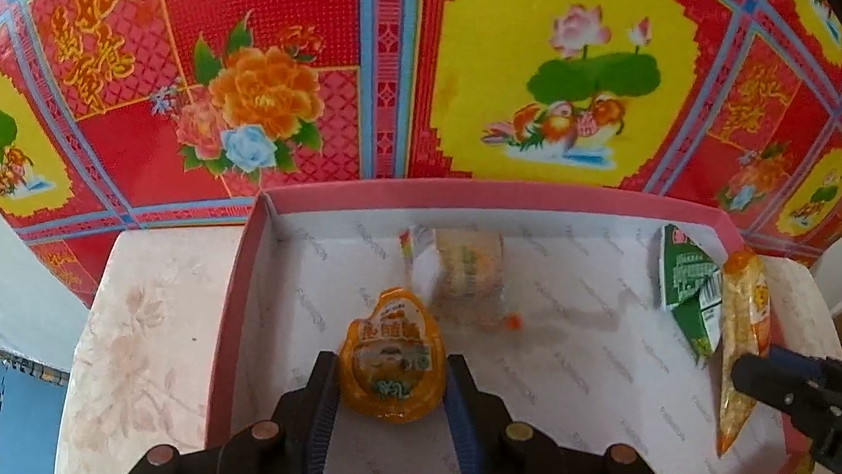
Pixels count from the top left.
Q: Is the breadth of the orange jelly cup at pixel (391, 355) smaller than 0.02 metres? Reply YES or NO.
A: NO
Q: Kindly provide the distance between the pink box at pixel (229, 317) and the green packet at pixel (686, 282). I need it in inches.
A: 7.9 inches
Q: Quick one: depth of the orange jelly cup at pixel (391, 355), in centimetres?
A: 11.3 centimetres
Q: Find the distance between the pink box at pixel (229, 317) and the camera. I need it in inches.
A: 4.3 inches
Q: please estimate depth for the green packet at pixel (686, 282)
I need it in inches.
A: 5.1 inches
